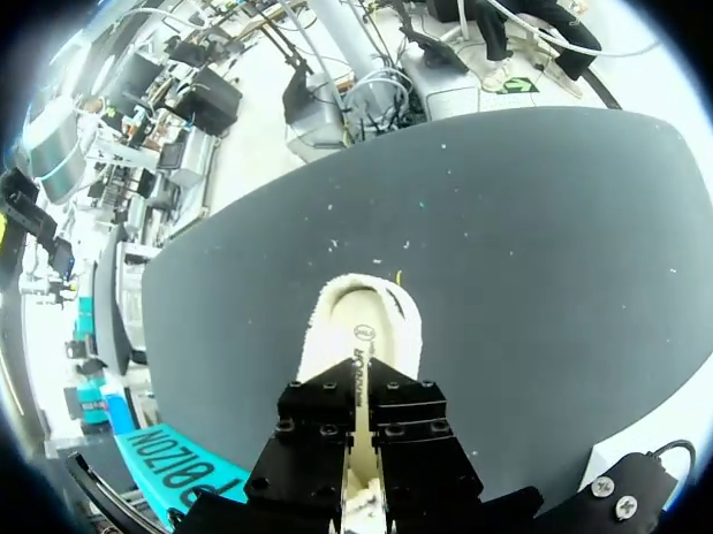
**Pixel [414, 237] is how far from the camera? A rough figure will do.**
Pixel [414, 237] appears at a camera distance of 20 centimetres.

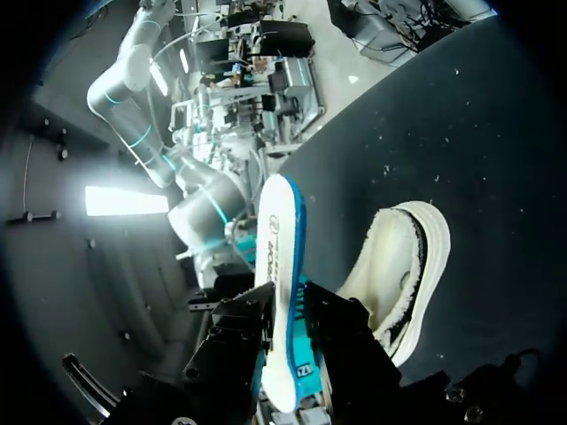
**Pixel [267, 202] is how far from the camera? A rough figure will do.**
Pixel [267, 202] appears at a camera distance of 13 centimetres.

